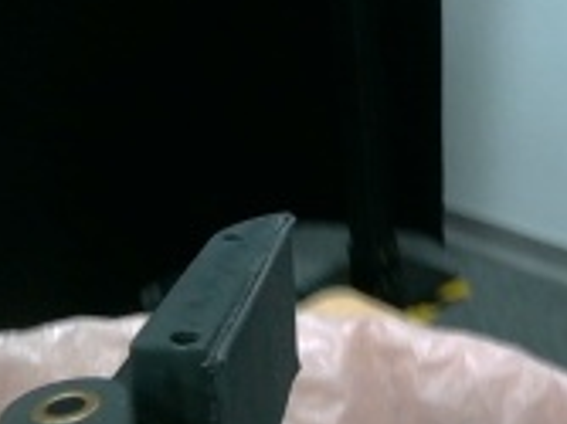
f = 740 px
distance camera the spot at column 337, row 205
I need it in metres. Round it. 1.8
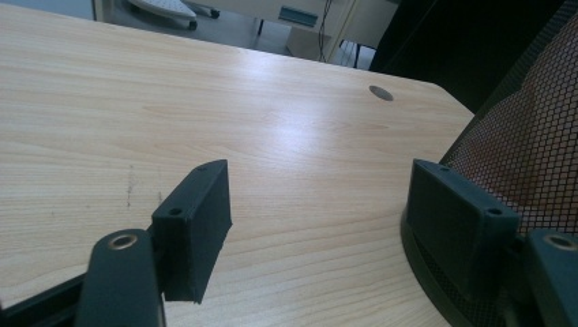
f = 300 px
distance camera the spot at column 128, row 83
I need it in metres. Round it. 0.3
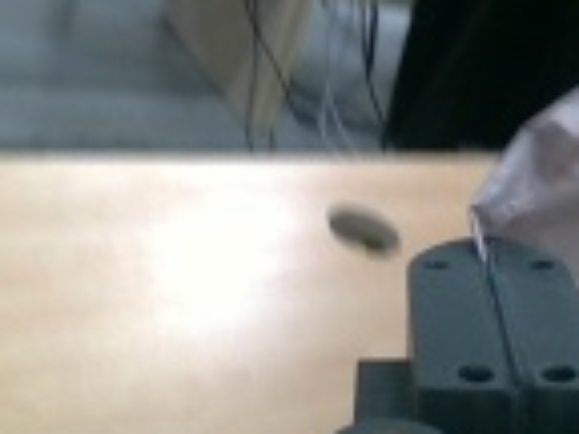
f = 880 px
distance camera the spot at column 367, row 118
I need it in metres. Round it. 2.1
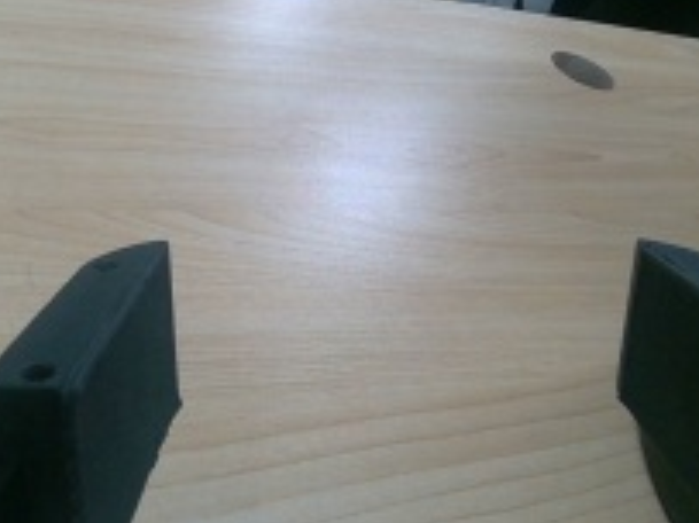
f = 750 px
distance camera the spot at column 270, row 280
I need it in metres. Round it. 0.3
